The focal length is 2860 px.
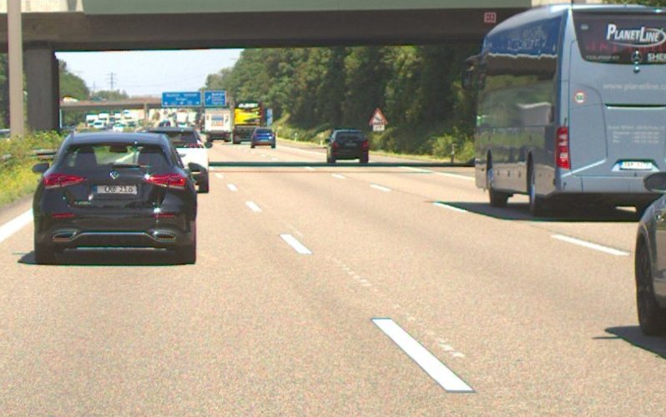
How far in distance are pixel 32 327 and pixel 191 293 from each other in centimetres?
449

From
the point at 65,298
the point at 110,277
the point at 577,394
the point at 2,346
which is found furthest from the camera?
the point at 110,277

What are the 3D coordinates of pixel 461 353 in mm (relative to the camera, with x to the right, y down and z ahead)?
(870, 974, 19372)

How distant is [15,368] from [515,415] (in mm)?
3950

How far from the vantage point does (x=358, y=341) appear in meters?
20.2

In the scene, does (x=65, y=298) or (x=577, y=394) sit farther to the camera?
(x=65, y=298)

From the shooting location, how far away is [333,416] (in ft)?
49.6

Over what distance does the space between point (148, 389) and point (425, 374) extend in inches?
79.0

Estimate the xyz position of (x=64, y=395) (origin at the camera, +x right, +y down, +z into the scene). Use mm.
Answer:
(-1509, 1045, 16068)

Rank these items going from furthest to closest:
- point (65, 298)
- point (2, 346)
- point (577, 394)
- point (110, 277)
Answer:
point (110, 277) > point (65, 298) > point (2, 346) > point (577, 394)

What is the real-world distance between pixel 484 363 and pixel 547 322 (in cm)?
418

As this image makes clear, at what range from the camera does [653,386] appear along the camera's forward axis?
56.0 ft

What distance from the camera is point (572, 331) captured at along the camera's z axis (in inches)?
839

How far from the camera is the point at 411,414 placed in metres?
15.3

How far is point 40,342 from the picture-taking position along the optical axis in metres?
19.8

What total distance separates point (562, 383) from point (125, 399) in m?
2.84

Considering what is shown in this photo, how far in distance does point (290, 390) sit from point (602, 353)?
3.53 m

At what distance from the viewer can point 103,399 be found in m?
15.7

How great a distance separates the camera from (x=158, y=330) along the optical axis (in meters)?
21.0

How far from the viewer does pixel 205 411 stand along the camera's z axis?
15322mm

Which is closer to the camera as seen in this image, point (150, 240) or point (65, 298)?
point (65, 298)

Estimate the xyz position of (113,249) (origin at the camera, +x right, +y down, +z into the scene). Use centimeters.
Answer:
(-225, 42, 2928)

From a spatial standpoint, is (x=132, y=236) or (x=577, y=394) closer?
(x=577, y=394)
